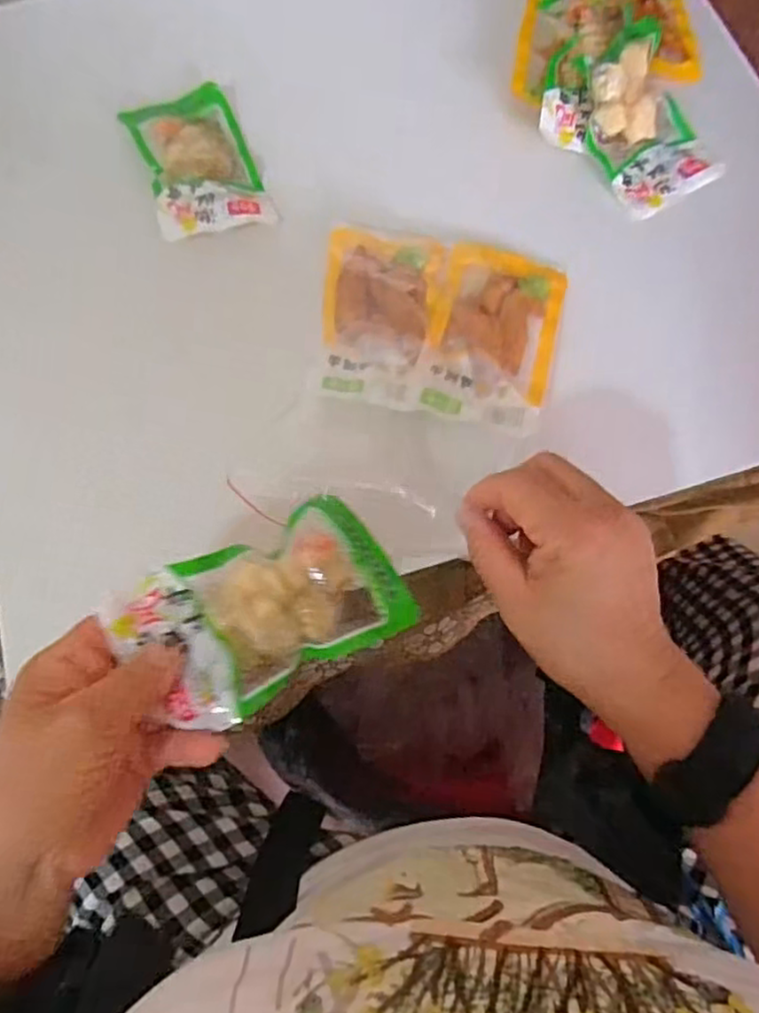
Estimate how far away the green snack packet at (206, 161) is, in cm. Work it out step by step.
Opposite edges: (172, 99), (223, 232)
True size ~ 10.2 cm
Size in pixels = sqrt((223 - 172)**2 + (232 - 99)**2) = 142 px
Focal length ~ 700 px
Distance from the camera = focal length * true size / size in pixels = 700 * 10.2 / 142 = 50.3 cm
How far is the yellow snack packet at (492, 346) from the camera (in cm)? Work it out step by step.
Opposite edges: (511, 251), (477, 422)
True size ~ 11.2 cm
Size in pixels = sqrt((511 - 477)**2 + (422 - 251)**2) = 174 px
Distance from the camera = focal length * true size / size in pixels = 700 * 11.2 / 174 = 45.1 cm
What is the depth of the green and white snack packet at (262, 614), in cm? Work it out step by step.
Opposite edges: (120, 658), (360, 519)
True size ~ 12.6 cm
Size in pixels = sqrt((360 - 120)**2 + (658 - 519)**2) = 277 px
Distance from the camera = focal length * true size / size in pixels = 700 * 12.6 / 277 = 31.8 cm
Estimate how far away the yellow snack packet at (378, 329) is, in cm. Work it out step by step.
Opposite edges: (391, 235), (357, 399)
True size ~ 11.0 cm
Size in pixels = sqrt((391 - 357)**2 + (399 - 235)**2) = 167 px
Distance from the camera = focal length * true size / size in pixels = 700 * 11.0 / 167 = 46.1 cm
